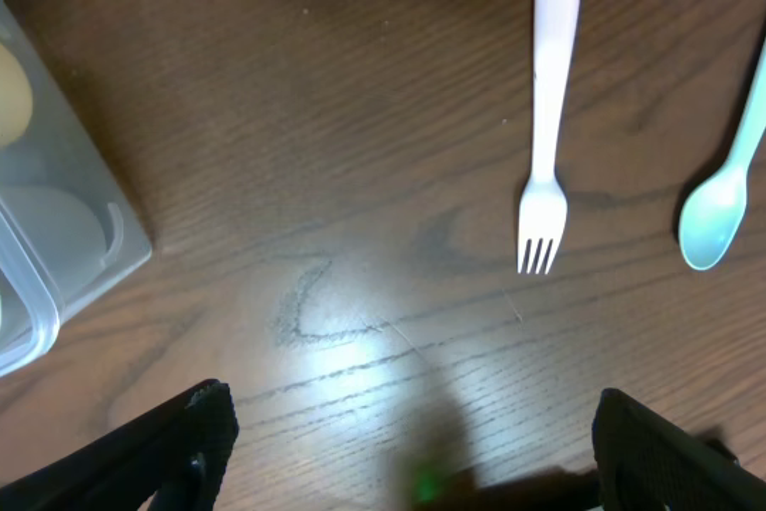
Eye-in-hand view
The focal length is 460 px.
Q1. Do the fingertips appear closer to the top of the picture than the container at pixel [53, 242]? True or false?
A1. False

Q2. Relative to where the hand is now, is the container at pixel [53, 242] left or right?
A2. left

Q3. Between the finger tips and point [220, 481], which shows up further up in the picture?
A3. The finger tips

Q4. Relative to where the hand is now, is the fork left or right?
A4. right

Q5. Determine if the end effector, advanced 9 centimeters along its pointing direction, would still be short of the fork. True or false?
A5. True

